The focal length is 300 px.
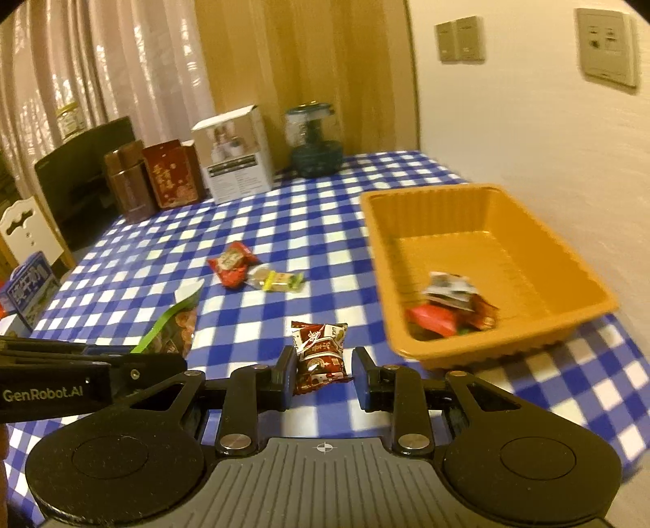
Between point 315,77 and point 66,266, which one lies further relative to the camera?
point 66,266

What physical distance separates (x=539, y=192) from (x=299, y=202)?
413 millimetres

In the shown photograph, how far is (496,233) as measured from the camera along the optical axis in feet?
1.212

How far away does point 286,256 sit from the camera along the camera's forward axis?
1.367 ft

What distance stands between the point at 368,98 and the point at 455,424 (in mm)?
760

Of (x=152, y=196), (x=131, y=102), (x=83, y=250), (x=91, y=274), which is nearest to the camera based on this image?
(x=91, y=274)

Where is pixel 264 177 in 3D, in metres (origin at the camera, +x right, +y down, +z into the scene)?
(-0.123, -0.218, 0.608)

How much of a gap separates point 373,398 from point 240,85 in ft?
2.415

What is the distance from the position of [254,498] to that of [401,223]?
392 mm

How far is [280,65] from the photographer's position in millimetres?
575

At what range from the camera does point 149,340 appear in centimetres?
15.2

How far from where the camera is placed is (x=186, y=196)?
25.42 inches

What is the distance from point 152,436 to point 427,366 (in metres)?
0.217

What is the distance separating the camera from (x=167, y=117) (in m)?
1.286

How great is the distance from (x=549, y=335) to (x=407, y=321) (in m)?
0.130

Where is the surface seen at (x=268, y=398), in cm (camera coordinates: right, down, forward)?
(-1.7, 3.7, 8.9)

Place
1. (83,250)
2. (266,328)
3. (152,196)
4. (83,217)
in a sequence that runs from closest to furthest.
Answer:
1. (266,328)
2. (152,196)
3. (83,217)
4. (83,250)

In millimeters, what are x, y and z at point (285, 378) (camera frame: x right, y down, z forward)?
(-13, 33, 100)

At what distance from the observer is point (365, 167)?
661 millimetres

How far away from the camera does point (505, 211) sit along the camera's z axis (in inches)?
13.55

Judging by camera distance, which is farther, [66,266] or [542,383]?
[66,266]

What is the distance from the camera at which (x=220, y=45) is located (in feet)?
1.709

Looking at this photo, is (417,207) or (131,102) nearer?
(417,207)
